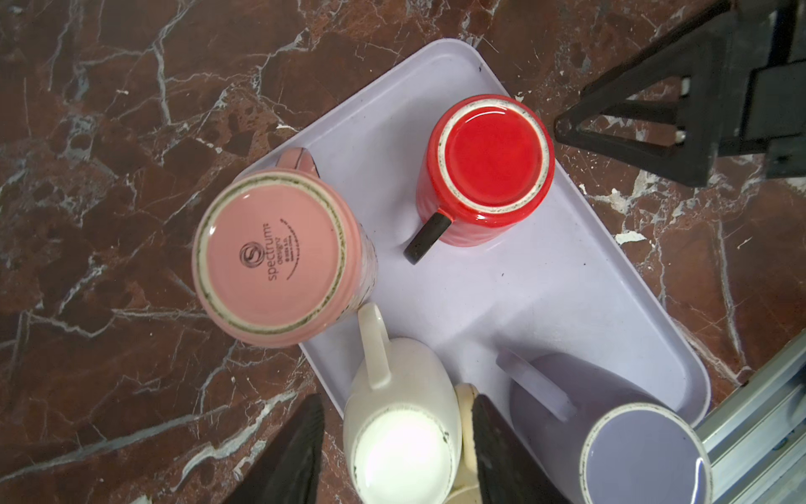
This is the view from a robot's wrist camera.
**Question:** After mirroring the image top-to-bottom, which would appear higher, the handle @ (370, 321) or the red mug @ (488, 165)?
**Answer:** the handle

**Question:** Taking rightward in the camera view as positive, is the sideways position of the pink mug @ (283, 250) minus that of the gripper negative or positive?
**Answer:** negative

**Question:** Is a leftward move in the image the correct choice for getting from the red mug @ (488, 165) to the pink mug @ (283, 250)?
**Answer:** yes

